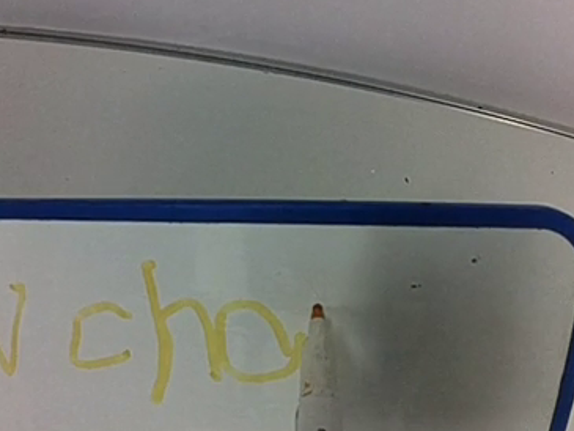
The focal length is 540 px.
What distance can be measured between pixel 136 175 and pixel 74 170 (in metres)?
0.062

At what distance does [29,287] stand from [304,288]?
0.273 feet

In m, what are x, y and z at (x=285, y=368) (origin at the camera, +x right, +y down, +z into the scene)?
(-0.001, 0.043, 0.149)

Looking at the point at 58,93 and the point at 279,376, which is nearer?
the point at 279,376

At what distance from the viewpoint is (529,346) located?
138mm

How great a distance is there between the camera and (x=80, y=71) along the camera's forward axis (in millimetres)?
558

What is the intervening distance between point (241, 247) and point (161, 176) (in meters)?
0.309

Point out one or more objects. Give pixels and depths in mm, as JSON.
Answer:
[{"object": "board", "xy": [453, 398], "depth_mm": 145}, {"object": "white marker", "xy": [315, 416], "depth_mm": 95}]

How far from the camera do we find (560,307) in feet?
0.440

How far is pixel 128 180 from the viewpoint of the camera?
43.5cm

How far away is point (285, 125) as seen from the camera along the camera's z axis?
462mm

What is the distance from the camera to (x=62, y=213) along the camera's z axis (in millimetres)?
143

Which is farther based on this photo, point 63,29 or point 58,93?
point 63,29

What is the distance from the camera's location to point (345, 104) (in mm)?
473

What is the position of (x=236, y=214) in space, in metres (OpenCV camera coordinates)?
(-0.013, 0.000, 0.139)

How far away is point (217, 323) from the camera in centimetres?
14.7

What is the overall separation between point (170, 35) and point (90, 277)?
508 mm
